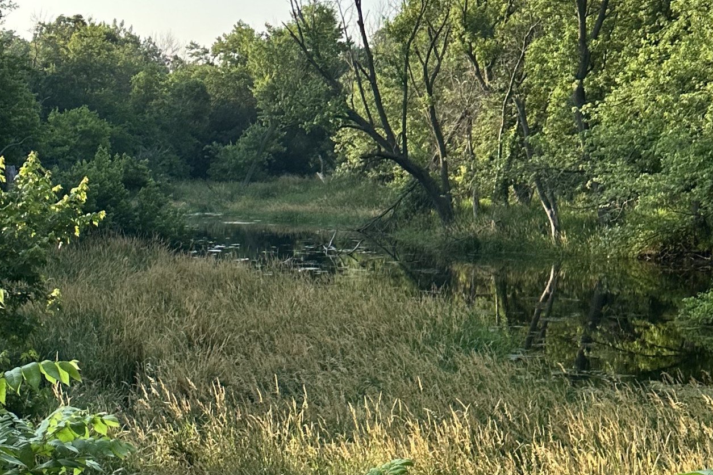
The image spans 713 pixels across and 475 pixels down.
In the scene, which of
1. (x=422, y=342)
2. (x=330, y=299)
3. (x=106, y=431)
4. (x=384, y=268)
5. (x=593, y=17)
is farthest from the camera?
(x=593, y=17)

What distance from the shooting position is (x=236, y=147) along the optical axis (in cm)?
5661

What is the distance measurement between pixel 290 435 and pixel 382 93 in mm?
32499

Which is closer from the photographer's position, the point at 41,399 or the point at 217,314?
the point at 41,399

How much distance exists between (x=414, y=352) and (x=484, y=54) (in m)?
22.9

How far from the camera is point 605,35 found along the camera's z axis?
27.2 m

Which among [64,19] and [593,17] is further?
[64,19]

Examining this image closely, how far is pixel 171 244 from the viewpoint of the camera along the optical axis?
77.7 ft

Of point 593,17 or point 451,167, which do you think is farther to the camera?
point 451,167

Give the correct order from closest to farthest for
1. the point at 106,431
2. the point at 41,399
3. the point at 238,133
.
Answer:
the point at 106,431, the point at 41,399, the point at 238,133

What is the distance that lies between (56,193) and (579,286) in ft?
44.1

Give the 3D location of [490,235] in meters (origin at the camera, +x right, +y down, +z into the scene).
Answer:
(4.20, -0.03, 28.29)

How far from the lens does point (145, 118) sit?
185 feet

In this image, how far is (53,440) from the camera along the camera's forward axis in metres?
2.72

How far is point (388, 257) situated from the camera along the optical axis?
26.3 meters

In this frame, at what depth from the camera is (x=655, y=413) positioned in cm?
836

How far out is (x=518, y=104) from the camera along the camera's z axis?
1202 inches

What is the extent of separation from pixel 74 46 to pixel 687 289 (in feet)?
157

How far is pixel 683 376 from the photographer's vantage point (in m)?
12.2

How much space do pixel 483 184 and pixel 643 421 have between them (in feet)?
79.6

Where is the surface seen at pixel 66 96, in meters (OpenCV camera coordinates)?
(-17.58, -8.53, 53.25)

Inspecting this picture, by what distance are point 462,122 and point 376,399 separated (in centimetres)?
2784

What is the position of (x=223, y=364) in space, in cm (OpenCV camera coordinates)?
(-160, 153, 1049)
